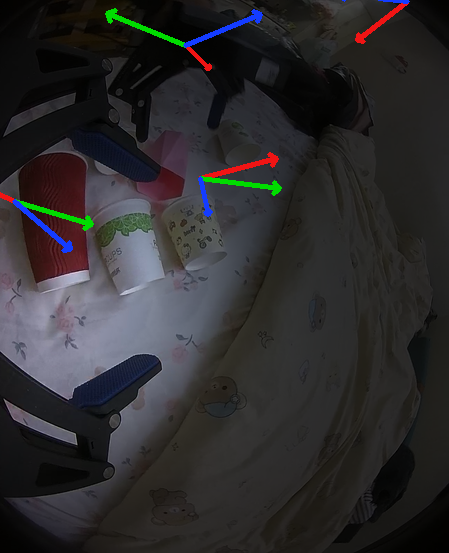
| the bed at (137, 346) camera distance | 8.1 inches |
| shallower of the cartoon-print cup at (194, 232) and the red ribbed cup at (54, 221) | the red ribbed cup |
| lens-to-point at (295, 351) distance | 9.2 inches |
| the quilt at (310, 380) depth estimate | 9.5 inches |
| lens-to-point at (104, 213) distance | 6.9 inches |
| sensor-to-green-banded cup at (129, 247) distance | 7.1 inches |
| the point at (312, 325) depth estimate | 10.4 inches |
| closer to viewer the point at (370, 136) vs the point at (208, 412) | the point at (208, 412) |
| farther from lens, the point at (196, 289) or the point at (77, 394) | the point at (196, 289) |
